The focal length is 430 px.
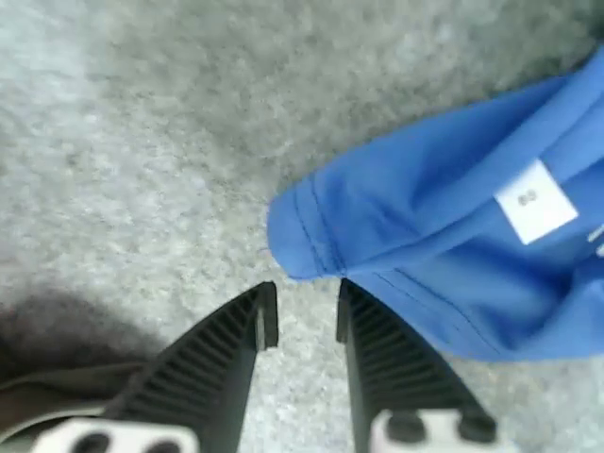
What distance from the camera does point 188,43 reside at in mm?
133

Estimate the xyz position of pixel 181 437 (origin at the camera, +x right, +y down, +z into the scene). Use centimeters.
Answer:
(-2.0, 3.5, 7.2)

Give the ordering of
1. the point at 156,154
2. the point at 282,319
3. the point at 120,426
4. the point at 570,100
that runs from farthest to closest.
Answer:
1. the point at 282,319
2. the point at 156,154
3. the point at 570,100
4. the point at 120,426

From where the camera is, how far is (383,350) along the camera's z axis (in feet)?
0.326

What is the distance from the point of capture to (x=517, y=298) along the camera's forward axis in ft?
0.533

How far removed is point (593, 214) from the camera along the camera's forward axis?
0.478 ft

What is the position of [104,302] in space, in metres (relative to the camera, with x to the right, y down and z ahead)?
(-0.080, 0.030, 0.174)

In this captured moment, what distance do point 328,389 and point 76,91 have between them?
0.515 feet

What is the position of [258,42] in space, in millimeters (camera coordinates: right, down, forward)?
(-13, -58, 133)

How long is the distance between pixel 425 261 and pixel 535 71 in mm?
72

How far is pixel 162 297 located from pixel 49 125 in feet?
0.245

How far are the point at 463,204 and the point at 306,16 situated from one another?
0.260ft

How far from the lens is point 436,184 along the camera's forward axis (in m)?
0.146

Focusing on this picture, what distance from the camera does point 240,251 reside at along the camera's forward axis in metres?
0.164

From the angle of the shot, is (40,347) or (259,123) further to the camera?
(40,347)

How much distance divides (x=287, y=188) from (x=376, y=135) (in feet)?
0.118

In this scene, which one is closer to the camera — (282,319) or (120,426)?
(120,426)

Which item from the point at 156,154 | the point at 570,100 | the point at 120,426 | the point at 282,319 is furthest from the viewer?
the point at 282,319

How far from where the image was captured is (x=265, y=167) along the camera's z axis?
5.90 inches

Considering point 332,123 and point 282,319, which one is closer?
point 332,123

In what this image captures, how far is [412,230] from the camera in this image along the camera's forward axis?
0.152 m

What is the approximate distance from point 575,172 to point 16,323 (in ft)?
0.714

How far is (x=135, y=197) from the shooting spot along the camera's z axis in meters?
0.154
